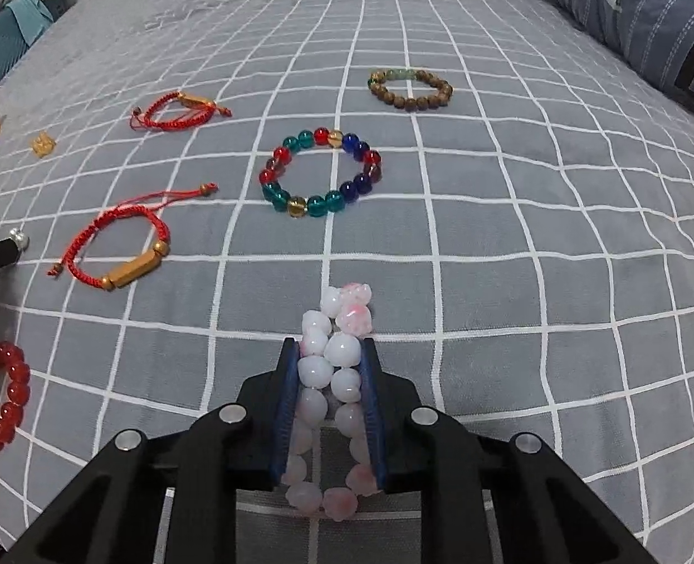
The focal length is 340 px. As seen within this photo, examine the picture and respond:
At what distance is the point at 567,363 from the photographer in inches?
5.03

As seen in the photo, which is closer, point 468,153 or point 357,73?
point 468,153

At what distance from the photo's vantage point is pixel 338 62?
0.250 meters

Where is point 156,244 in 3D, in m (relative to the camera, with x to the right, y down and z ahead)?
(-0.097, -0.019, 0.155)

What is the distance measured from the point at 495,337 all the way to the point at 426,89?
186 millimetres

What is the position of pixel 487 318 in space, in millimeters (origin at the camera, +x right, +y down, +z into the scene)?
(60, 16, 139)

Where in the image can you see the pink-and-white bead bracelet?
(335, 381)

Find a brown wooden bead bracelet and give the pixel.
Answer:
[409,89]

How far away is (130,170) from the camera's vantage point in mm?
193

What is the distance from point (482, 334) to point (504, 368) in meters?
0.018

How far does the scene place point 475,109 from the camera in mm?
207

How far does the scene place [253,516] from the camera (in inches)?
4.05

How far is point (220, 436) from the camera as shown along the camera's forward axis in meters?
0.064

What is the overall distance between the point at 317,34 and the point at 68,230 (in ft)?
0.999

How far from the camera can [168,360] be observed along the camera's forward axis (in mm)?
135

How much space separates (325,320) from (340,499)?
0.065 metres

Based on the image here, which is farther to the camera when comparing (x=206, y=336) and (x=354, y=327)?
(x=206, y=336)

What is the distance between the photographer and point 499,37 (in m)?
0.292

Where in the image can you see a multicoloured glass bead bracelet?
(319,173)

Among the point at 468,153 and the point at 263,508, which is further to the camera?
the point at 468,153
